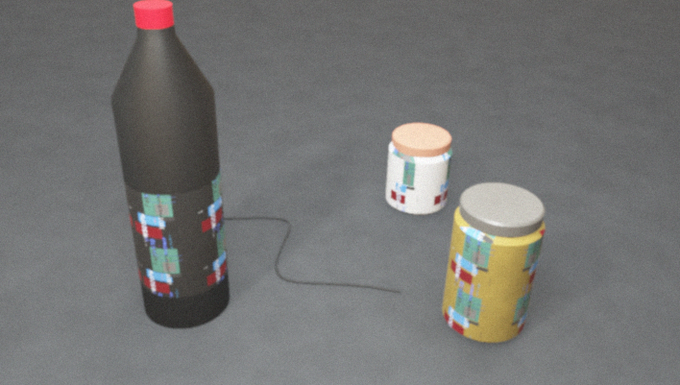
Compared with pixel (671, 220), is the jar at (493, 261) farther from the camera?
nope
What's the distance to the bottle at (171, 174) from the camera position?
0.555 m
Find the distance between pixel (122, 157) and the camera.
0.565 m
Distance to pixel (234, 183) exceeds distance to pixel (140, 5) by how much?
0.375 m
